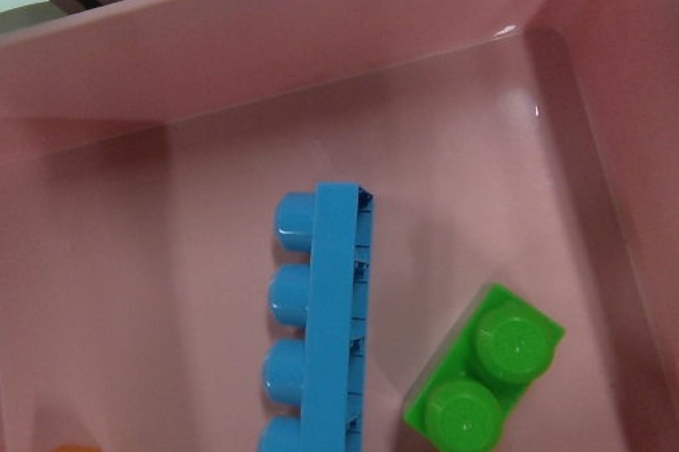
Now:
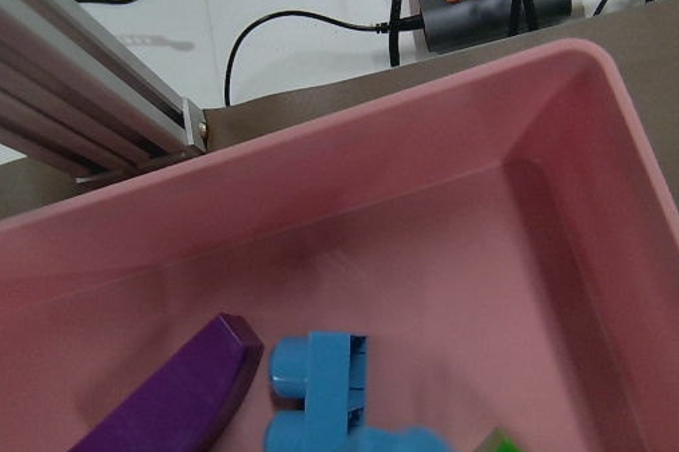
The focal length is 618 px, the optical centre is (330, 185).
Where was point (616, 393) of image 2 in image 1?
[620, 263]
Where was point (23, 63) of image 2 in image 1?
out of view
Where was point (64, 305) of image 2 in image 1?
[62, 160]
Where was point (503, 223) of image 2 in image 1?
[519, 93]
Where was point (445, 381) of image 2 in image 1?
[450, 246]
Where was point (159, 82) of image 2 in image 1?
out of view
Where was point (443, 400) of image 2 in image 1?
[447, 264]
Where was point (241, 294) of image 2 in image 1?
[246, 155]
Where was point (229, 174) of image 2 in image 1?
[250, 0]
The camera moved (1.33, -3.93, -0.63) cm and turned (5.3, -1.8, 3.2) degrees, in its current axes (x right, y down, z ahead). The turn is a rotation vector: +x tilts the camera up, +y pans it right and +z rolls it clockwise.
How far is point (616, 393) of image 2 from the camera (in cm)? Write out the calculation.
Match in image 1: (620, 263)
Lens distortion: small
Without the rotation = (620, 263) rotated by (-5.3, 1.8, -3.2) degrees = (654, 306)
Shift in y = 306 - 393 = -87 px
Pixels from centre = 306 - 185 = 121 px
Depth = (focal length * move down - pixels from centre * move ahead) / shift = (618 * (-3.93) - 121 * (-0.63)) / (-87) = (-2428.74 - (-76.23)) / (-87) = -2352.51 / (-87) = 27.0 cm
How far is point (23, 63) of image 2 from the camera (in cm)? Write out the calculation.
Match in image 1: out of view, so can't triangulate
Depth by eye ~ 20.9 cm
